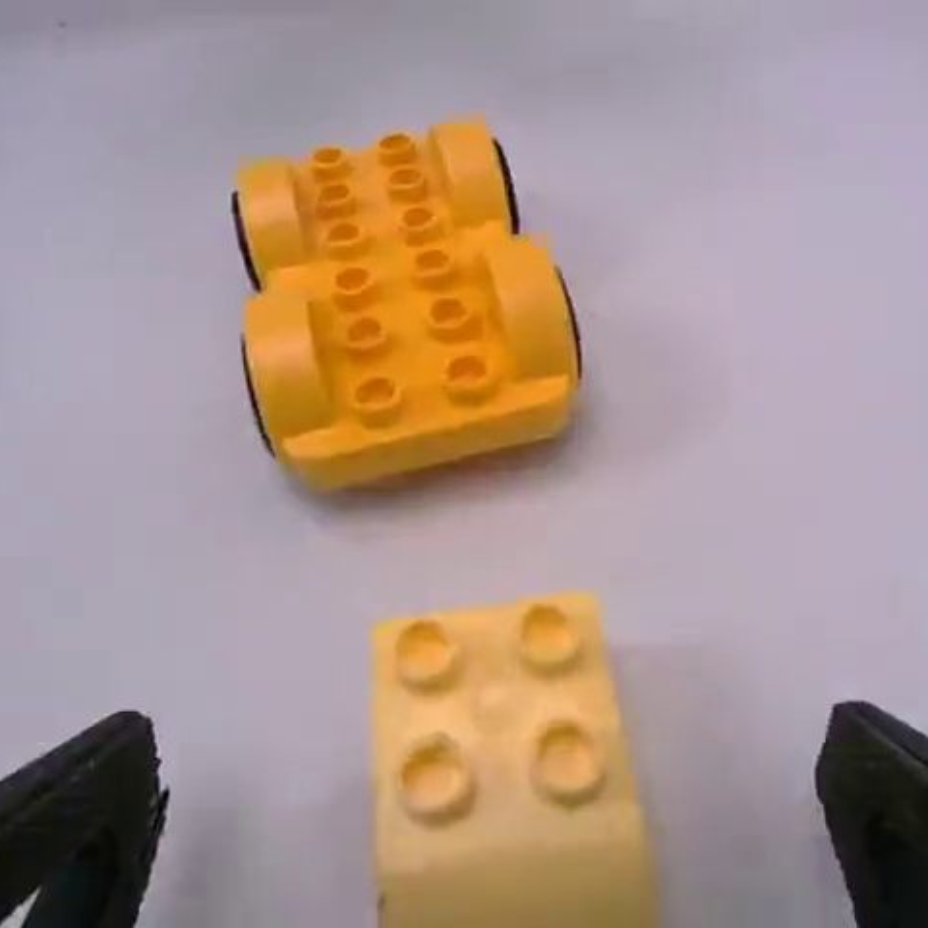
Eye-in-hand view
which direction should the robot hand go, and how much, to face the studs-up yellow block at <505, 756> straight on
right: 0.2 centimetres; down: 0.2 centimetres

